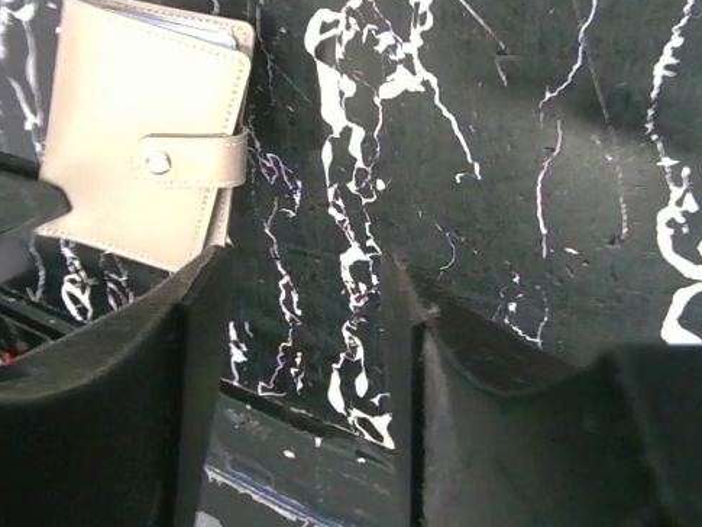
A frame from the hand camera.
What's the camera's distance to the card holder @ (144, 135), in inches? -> ~9.8 inches
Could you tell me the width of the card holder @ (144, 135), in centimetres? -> ~8.1 centimetres
